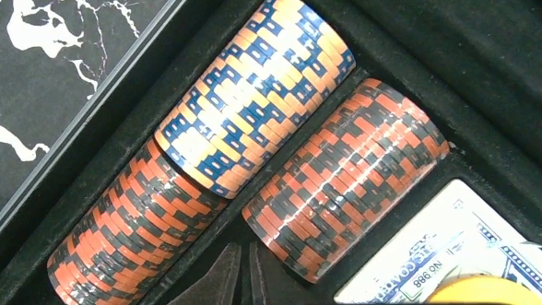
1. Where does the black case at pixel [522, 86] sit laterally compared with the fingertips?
76 millimeters to the right, more or less.
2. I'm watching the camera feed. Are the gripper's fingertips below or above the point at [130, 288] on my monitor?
The gripper's fingertips appear above the point at [130, 288] in the frame.
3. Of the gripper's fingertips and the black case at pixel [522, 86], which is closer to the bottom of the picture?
The gripper's fingertips are closer to the bottom edge than the black case at pixel [522, 86].
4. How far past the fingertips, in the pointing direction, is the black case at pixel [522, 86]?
Estimated 11 millimeters.
